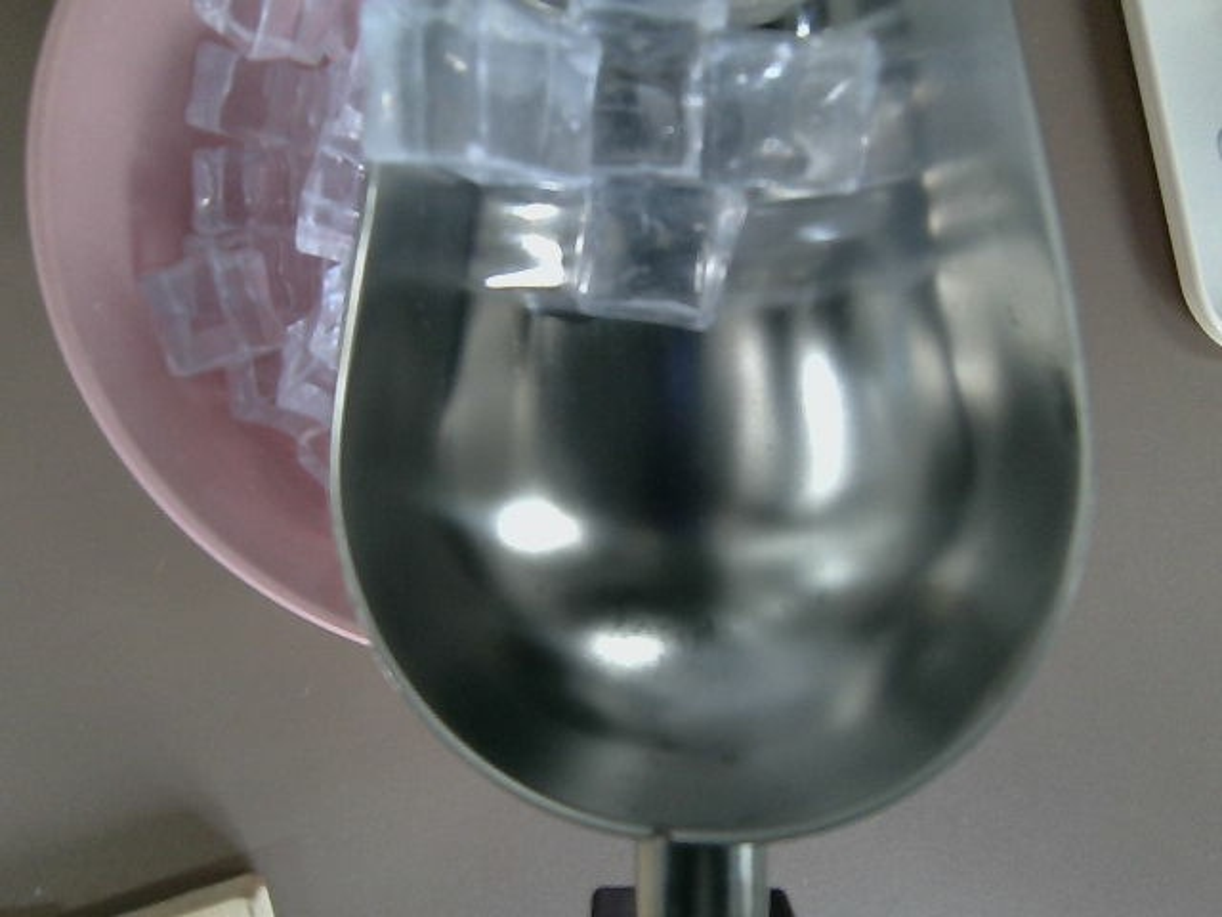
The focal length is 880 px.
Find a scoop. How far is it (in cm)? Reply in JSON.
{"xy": [715, 583], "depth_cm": 13.9}
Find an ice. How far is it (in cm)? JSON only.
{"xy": [791, 100], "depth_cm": 13.9}
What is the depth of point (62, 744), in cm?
24.7
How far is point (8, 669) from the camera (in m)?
0.24
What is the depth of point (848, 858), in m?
0.29
